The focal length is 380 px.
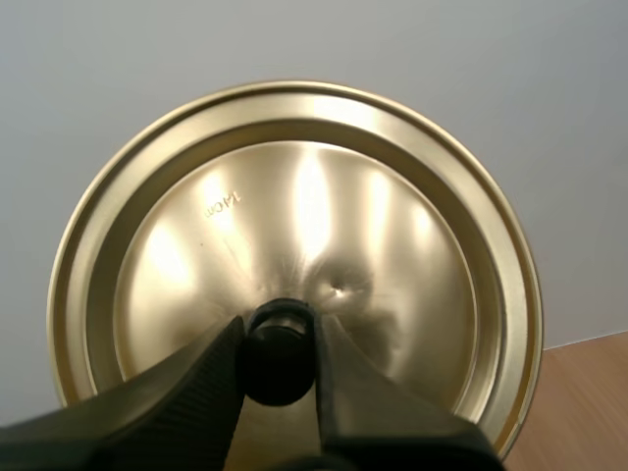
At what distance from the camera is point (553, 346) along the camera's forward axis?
501mm

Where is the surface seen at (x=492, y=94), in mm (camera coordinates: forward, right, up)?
(285, 128, 105)

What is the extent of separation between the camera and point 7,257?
320mm

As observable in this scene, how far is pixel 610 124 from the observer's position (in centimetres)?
31.3

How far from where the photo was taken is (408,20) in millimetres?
250

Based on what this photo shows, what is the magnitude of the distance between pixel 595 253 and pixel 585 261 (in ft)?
0.04

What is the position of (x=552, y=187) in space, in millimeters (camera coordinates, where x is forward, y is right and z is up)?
(344, 211, 43)

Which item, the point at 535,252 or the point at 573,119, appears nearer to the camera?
the point at 573,119

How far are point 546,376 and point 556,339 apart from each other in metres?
0.05

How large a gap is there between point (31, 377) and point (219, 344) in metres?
0.42

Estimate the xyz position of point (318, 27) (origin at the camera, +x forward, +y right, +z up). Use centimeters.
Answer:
(24.8, -0.2, 13.5)

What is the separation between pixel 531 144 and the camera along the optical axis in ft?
1.03

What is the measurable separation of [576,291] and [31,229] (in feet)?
1.81

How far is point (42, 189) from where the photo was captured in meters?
0.29

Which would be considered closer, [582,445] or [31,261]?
[31,261]

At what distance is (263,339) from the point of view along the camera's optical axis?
0.375 ft

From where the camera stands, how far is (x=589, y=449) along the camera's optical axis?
1.330 ft

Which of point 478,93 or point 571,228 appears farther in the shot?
point 571,228

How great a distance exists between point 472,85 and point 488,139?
0.161 feet

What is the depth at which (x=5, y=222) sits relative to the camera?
30.4cm

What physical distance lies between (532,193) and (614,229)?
0.391 feet
